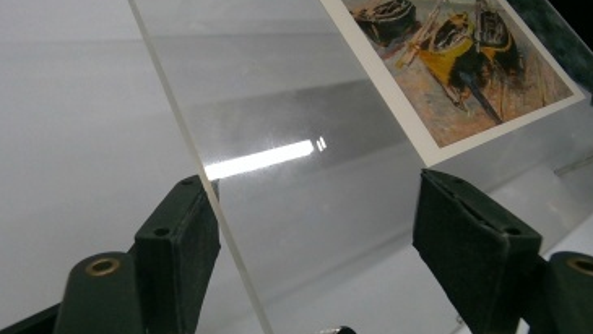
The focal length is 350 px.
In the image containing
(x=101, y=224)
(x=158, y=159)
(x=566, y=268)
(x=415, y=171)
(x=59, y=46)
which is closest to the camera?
(x=566, y=268)

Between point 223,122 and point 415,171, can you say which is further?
point 415,171

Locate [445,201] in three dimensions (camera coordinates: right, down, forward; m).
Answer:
(0.036, 0.009, 0.087)

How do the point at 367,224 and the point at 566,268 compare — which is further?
the point at 367,224

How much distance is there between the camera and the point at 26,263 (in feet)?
0.40

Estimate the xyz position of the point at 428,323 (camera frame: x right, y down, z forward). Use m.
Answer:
(0.062, 0.074, 0.167)

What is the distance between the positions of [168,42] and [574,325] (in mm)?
248

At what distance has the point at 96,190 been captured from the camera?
15.0 centimetres

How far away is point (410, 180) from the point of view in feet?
0.77

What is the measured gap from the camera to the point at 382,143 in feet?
0.82

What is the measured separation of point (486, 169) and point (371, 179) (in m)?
0.11

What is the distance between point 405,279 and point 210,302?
0.324 feet

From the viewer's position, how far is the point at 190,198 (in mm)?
83

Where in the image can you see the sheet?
[301, 104]

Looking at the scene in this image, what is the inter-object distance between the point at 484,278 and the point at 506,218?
0.044 ft

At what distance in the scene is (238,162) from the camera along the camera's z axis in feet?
0.62

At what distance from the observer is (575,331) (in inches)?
2.10

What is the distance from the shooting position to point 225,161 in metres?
0.19
